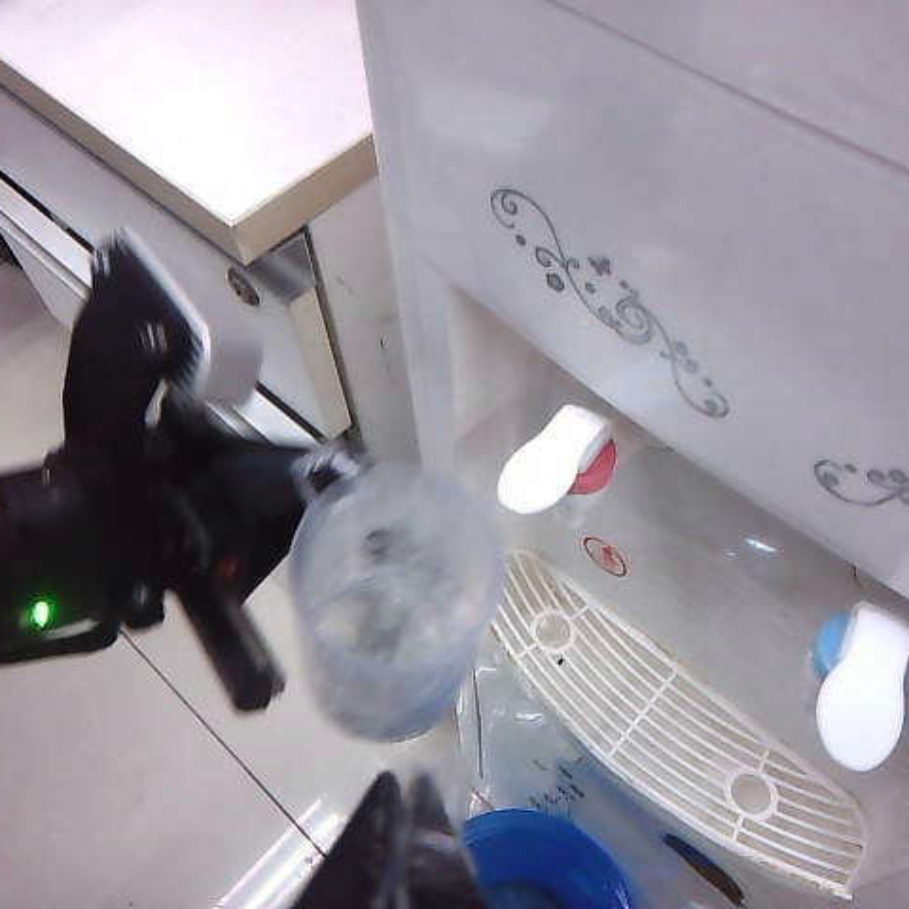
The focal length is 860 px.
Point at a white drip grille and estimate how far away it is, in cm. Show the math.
Position in the image: (648, 720)
Endpoints: (630, 787), (708, 689)
Apparent size = √((708 - 630)² + (787 - 689)²) = 125 px
Physical size ≈ 6.2 cm
Distance = focal length · physical size / apparent size = 860 · 6.2 / 125 = 42.7 cm
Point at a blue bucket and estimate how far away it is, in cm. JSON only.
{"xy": [534, 860], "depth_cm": 80.0}
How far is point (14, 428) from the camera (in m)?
1.377
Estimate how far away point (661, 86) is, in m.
0.172
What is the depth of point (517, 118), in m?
0.209
